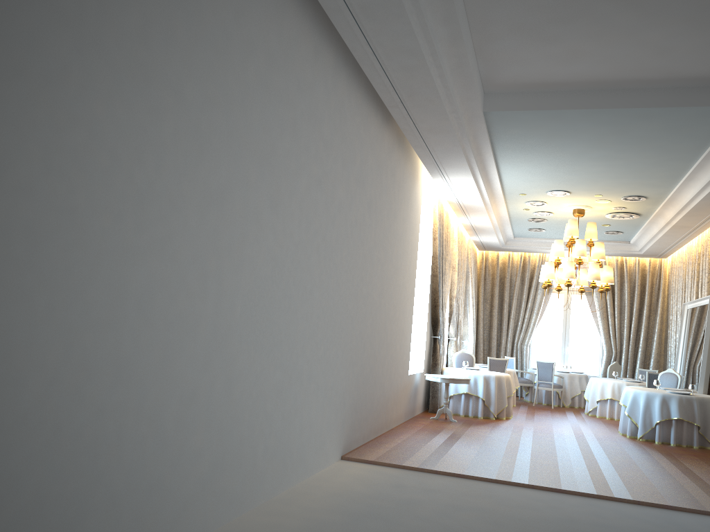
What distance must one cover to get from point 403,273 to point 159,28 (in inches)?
260

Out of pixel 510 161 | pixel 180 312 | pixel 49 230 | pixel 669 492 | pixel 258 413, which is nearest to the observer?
pixel 49 230

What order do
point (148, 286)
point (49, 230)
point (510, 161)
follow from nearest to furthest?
point (49, 230) → point (148, 286) → point (510, 161)

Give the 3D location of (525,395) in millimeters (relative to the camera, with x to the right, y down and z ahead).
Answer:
(4453, 3387, 16020)

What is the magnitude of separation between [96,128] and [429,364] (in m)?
9.98

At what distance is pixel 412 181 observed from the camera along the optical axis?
983 centimetres

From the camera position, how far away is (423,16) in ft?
17.1

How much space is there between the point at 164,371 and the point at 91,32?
1.86m

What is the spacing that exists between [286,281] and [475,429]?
594 cm

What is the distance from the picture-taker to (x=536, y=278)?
17337 millimetres

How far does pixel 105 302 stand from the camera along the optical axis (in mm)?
3080

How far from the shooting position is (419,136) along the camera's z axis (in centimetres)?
817

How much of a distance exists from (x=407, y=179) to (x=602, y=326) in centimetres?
969

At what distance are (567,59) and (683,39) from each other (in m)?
1.13

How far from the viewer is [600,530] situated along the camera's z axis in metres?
5.07

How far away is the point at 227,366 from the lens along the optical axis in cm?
431

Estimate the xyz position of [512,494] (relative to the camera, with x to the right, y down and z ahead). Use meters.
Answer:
(1.55, 2.24, 6.03)

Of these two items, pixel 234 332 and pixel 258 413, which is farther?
pixel 258 413

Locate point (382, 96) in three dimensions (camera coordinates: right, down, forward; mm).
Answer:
(308, -1908, 6919)

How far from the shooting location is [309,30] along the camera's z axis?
5.43m

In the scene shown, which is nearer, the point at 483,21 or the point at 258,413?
the point at 258,413

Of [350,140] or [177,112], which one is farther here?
[350,140]

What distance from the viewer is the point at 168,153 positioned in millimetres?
3524
